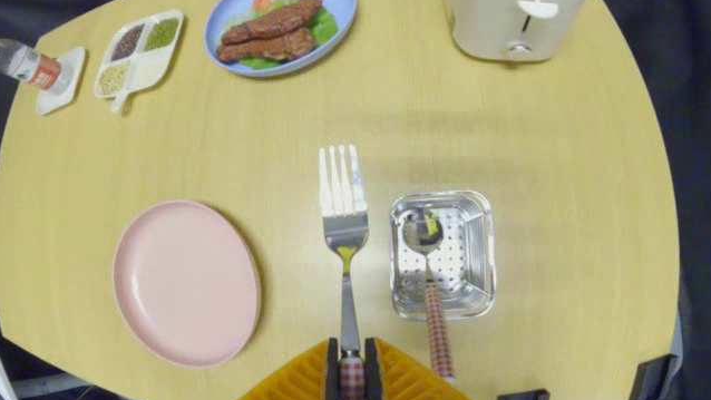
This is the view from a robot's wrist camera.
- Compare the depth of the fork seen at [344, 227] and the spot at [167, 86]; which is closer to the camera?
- the fork seen at [344, 227]
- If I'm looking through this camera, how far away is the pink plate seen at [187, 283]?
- 36.7 centimeters
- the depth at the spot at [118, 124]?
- 42.7 centimeters
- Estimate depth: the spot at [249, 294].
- 35.1 centimeters
